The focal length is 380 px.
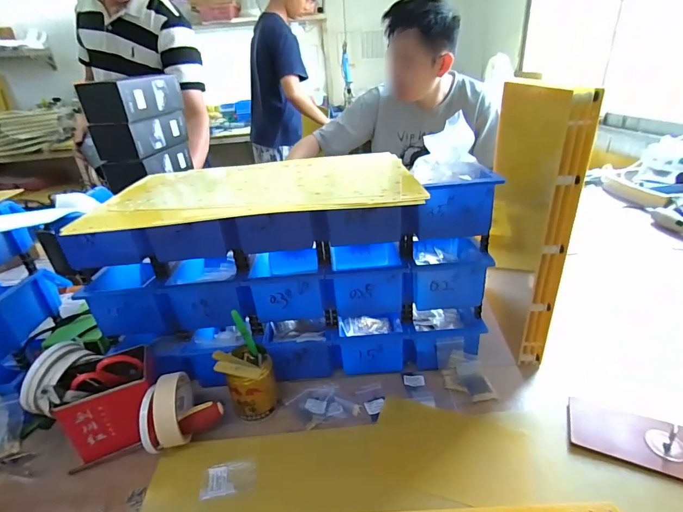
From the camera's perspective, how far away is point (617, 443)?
17.93 inches

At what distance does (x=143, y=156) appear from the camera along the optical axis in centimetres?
77.0

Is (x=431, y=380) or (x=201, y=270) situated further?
(x=201, y=270)

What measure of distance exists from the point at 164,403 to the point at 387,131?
3.461 feet

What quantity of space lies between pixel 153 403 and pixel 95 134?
580 millimetres

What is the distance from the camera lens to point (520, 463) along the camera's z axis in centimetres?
45.0

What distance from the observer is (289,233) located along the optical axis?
0.480 metres

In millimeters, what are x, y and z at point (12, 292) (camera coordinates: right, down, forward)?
(-463, 51, 528)

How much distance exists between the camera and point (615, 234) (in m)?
1.060

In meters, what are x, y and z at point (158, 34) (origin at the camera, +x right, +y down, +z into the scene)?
(-0.554, -0.671, 1.135)

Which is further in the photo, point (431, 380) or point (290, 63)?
point (290, 63)

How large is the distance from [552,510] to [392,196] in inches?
13.55

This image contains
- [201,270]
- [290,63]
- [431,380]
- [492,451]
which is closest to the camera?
[492,451]

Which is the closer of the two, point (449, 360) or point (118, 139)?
point (449, 360)

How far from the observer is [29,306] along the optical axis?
55.8cm

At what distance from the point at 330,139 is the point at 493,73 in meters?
0.806

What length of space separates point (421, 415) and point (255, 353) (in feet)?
0.802

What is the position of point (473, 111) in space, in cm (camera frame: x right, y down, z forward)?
(41.3, -45.1, 117.1)

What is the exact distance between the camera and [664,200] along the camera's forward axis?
1021mm

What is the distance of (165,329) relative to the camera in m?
0.546

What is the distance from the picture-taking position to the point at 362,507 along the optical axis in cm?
42.7

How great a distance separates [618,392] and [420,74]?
867mm

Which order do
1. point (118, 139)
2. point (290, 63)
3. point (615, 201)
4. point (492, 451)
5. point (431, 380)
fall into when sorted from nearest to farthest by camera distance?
point (492, 451)
point (431, 380)
point (118, 139)
point (615, 201)
point (290, 63)
